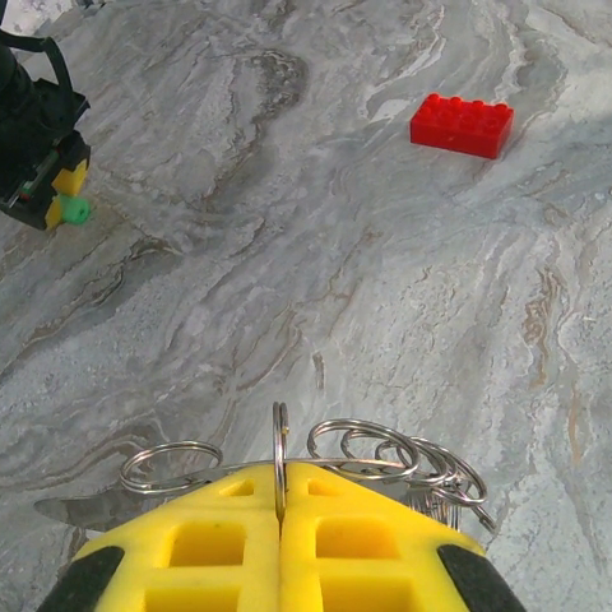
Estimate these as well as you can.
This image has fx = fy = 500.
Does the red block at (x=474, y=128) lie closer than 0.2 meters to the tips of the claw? no
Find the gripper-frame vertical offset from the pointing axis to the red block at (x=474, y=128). 0.035 meters up
